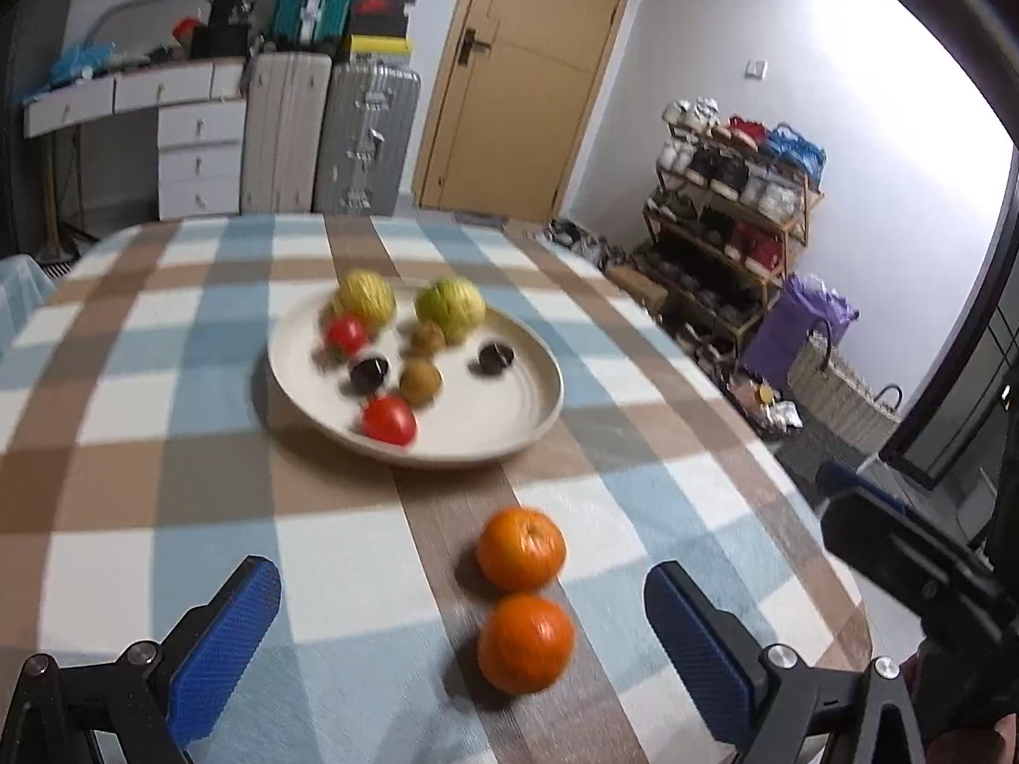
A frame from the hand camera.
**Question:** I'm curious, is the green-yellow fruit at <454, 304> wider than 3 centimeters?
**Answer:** Yes

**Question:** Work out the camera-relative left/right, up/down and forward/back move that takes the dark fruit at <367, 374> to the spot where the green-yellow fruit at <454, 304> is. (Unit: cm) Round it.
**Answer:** right 5; up 6; forward 5

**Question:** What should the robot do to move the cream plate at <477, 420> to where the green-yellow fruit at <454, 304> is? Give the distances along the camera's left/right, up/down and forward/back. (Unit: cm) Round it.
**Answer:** left 2; up 9; forward 3

